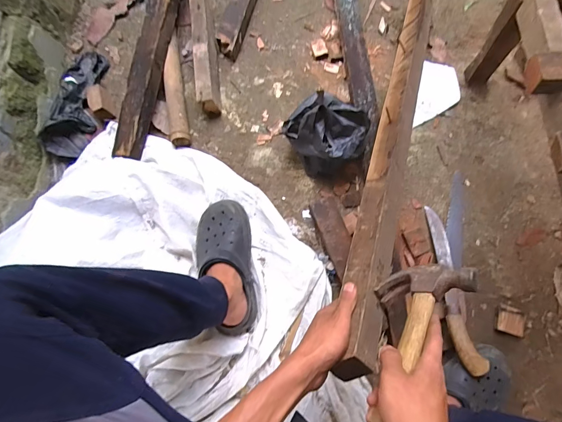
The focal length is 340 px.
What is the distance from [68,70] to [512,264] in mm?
1255

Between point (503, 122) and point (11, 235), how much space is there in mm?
1110

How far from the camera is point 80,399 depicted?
1.035 feet

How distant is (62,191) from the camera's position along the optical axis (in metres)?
0.77

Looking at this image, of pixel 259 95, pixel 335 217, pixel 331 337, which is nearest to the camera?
pixel 331 337

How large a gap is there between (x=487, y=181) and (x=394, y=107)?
339 millimetres

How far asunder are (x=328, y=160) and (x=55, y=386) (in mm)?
637

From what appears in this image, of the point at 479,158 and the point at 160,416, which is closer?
the point at 160,416

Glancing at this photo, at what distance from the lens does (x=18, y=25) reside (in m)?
0.91

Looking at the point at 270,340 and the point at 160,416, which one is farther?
the point at 270,340

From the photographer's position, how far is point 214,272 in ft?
2.20

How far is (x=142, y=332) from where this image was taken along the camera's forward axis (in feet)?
1.41

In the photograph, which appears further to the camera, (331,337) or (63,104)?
(63,104)

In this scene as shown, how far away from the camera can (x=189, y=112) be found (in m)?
0.92

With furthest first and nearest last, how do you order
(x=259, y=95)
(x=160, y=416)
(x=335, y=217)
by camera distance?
(x=259, y=95)
(x=335, y=217)
(x=160, y=416)

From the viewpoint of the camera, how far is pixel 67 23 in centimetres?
103.4

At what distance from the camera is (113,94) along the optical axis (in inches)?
37.72

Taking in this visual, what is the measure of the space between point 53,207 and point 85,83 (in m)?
0.42

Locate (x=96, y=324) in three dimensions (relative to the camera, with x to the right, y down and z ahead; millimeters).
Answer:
(-185, 115, 369)

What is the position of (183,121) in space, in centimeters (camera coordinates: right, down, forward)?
(-23.7, -22.2, 88.2)

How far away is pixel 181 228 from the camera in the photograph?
76.7 cm

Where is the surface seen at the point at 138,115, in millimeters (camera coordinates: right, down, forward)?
(-334, -228, 853)

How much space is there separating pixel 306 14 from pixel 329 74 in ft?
0.72
